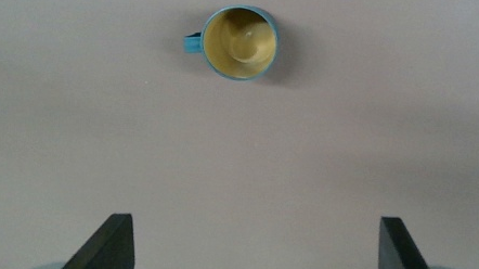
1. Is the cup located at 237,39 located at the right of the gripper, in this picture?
no
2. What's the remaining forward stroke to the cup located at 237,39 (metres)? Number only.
0.397
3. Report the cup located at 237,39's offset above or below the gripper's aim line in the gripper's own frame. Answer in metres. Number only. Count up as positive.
0.058
